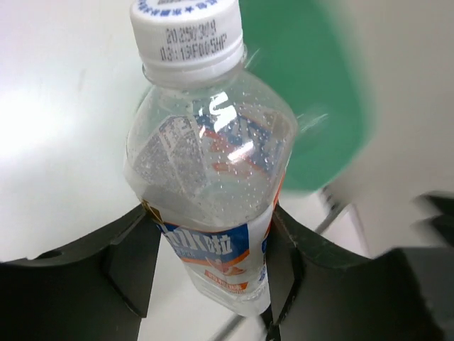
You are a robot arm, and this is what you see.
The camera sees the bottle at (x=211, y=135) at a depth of 3.8 inches.
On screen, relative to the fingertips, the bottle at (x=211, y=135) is higher.
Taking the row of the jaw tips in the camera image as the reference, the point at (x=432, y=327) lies below it.
